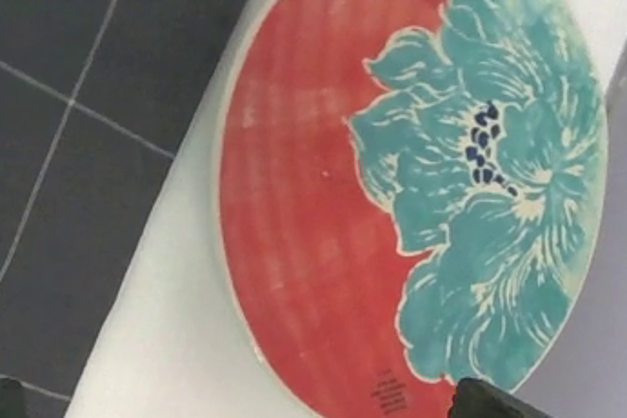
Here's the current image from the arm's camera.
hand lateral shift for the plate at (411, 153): 7.5 cm right
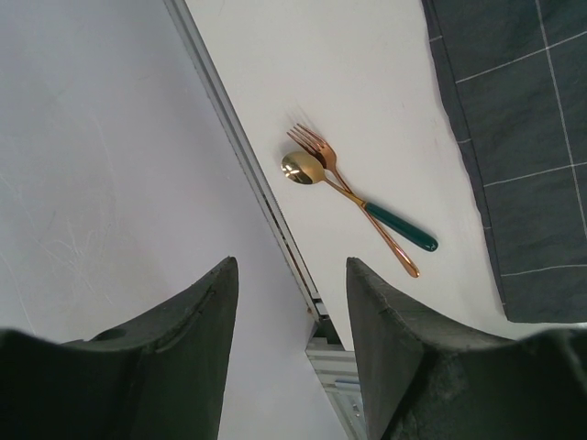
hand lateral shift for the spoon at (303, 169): 1.1 cm right
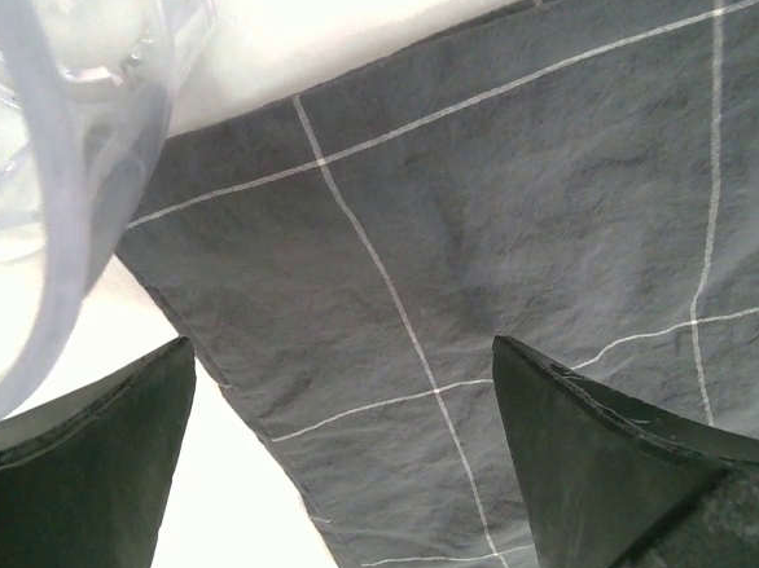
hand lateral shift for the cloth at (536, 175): 4.9 cm right
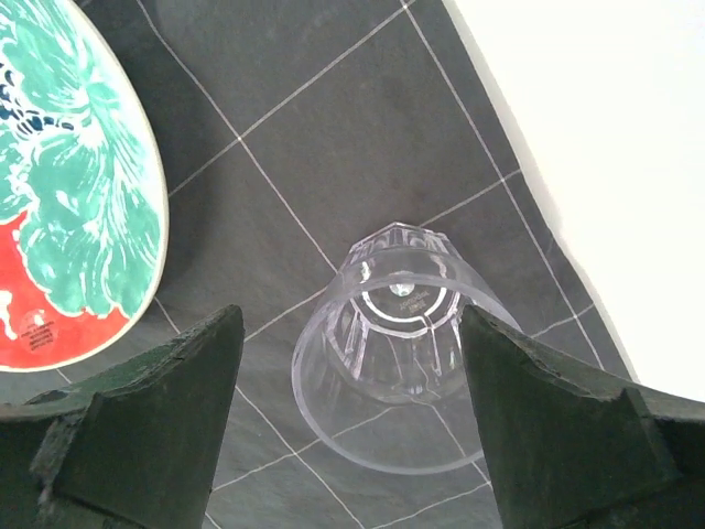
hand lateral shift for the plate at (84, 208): 13.7 cm left
